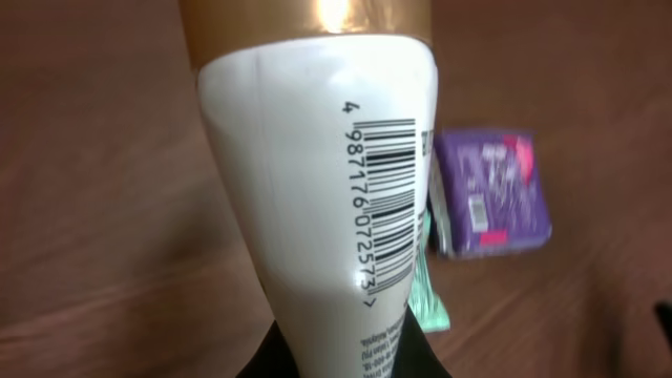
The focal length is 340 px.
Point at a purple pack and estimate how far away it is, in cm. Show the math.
Pixel: (500, 222)
Endpoints: (482, 130), (504, 251)
Apparent span = sqrt((504 - 482)^2 + (251 - 130)^2) = 123 px
Physical span ≈ 13.3 cm
Depth = focal length * physical span / apparent span = 340 * 13.3 / 123 = 36.8 cm
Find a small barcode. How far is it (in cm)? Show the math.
Pixel: (477, 203)
Endpoints: (475, 196), (481, 231)
Apparent span = sqrt((481 - 475)^2 + (231 - 196)^2) = 36 px
Physical span ≈ 3.6 cm
Depth = focal length * physical span / apparent span = 340 * 3.6 / 36 = 34.0 cm
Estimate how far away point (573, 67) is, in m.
0.538
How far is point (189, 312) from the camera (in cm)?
29.6
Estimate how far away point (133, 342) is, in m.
0.278
